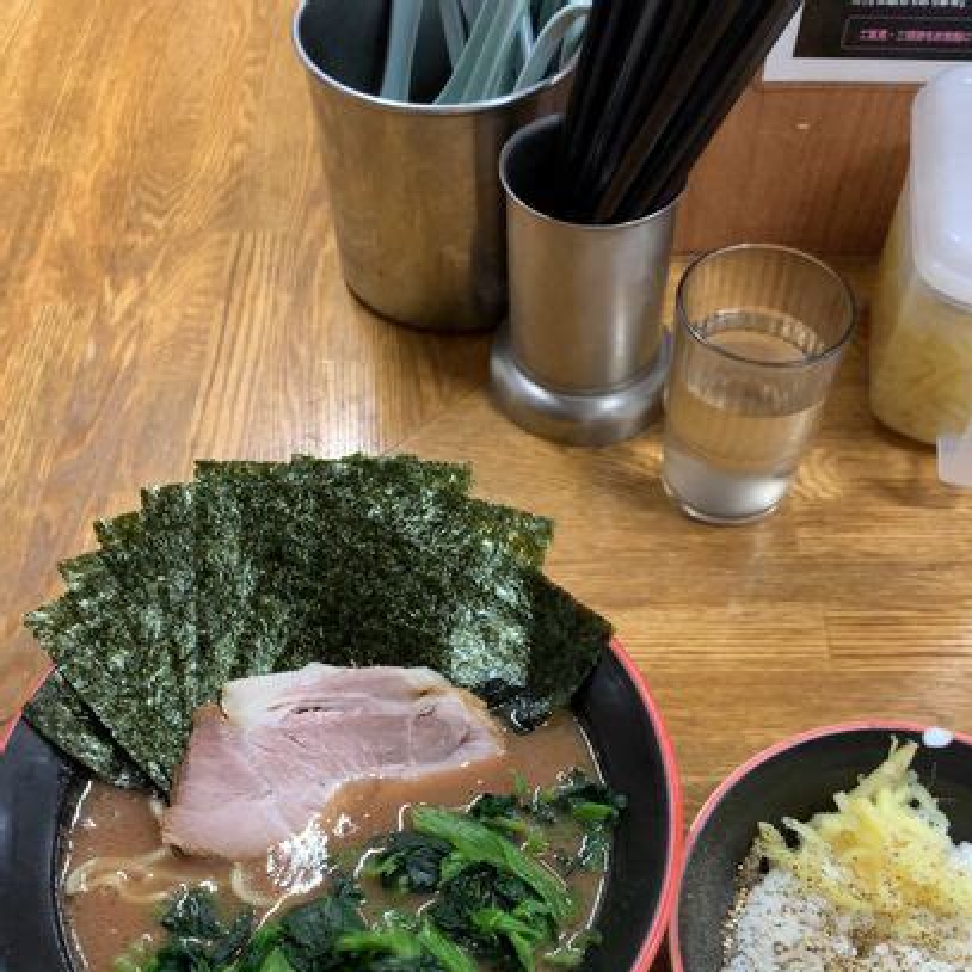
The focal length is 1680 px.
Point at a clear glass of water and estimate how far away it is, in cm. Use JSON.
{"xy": [748, 376], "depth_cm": 54.9}
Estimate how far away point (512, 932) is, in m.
0.479
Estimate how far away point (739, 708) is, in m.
0.548
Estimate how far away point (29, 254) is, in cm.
68.1
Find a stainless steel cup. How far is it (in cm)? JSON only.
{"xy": [579, 309], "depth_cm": 57.4}
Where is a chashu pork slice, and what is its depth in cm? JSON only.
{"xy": [314, 748], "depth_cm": 51.7}
